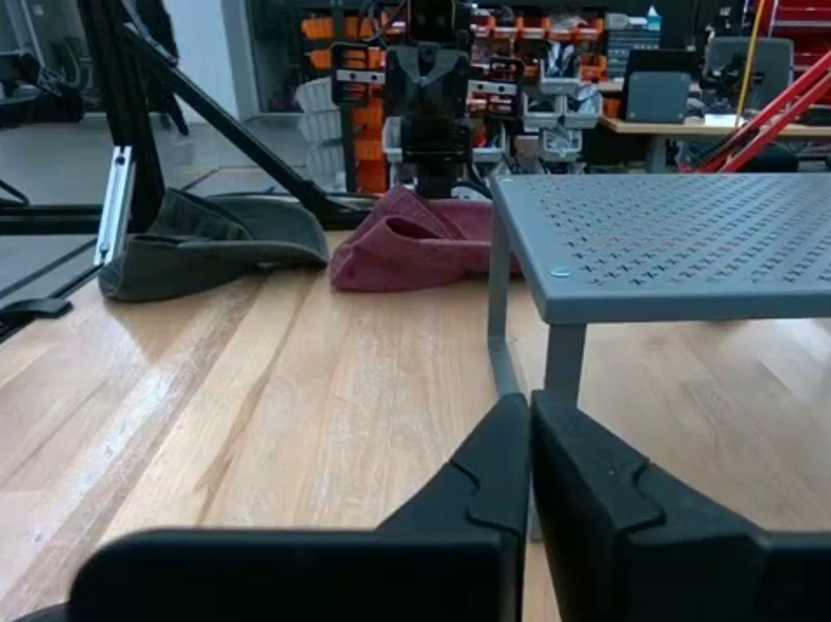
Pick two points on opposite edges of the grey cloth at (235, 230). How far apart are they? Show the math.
True size ≈ 20.6 cm
Opposite edges: (122, 253), (313, 215)
Apparent size = √((313 - 122)² + (253 - 215)²) = 195 px
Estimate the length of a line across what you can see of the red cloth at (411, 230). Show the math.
True size ≈ 10.7 cm
Opposite edges: (411, 192), (411, 290)
Apparent size = 290 - 192 = 98 px
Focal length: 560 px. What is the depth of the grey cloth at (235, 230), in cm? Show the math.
Distance = focal length × true size / apparent size = 560 × 20.6 / 195 = 59.2 cm
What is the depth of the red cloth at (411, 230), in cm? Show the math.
Distance = focal length × true size / apparent size = 560 × 10.7 / 98 = 61.1 cm
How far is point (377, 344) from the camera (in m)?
0.475
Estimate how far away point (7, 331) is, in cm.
49.4
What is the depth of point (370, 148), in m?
3.025
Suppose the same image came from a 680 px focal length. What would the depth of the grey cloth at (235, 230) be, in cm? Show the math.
Distance = focal length × true size / apparent size = 680 × 20.6 / 195 = 71.8 cm
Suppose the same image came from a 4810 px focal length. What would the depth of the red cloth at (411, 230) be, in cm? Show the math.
Distance = focal length × true size / apparent size = 4810 × 10.7 / 98 = 525.2 cm
